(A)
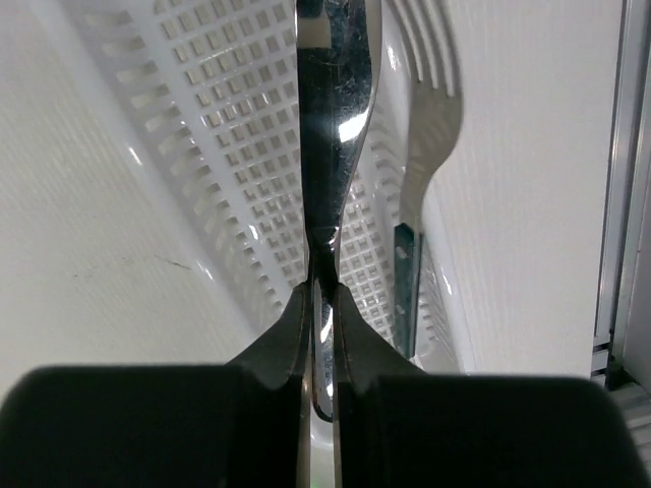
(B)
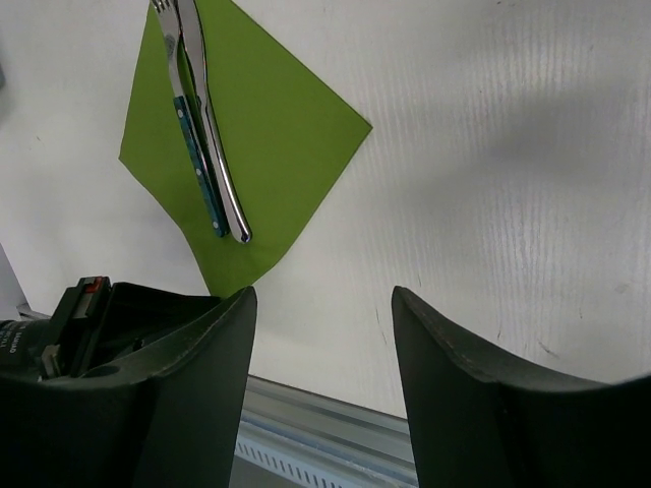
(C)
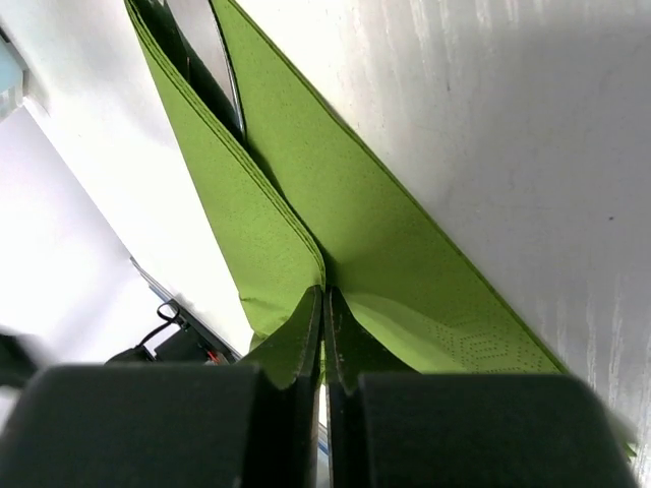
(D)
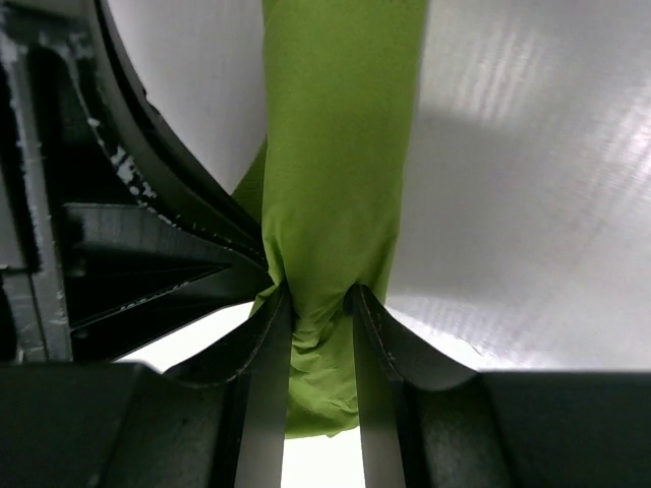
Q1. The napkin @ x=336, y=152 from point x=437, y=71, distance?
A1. 3.6 cm or so.

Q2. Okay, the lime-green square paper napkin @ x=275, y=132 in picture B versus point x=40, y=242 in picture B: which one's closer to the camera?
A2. the lime-green square paper napkin @ x=275, y=132 in picture B

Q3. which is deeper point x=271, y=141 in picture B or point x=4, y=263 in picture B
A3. Point x=4, y=263 in picture B is further.

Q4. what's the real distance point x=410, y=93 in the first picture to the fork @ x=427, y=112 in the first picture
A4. The distance is about 1.4 cm.

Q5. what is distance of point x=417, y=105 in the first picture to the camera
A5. 18.1 cm, roughly.

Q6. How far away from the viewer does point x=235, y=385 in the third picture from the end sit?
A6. Around 11.4 cm.

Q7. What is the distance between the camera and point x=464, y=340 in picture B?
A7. Point x=464, y=340 in picture B sits about 9.2 cm away.

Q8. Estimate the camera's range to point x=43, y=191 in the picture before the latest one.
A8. Roughly 67.3 cm from the viewpoint.

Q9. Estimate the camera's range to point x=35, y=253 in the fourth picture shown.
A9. Estimated at 7.9 cm.

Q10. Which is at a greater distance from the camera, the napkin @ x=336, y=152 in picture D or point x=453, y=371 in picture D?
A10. The napkin @ x=336, y=152 in picture D is further.

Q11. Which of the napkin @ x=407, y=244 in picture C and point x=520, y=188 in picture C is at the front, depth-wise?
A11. point x=520, y=188 in picture C

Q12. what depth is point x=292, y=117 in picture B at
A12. Close to 26.8 cm.

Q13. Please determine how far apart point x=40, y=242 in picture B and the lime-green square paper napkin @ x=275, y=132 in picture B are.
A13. Best guess: 49.2 cm.

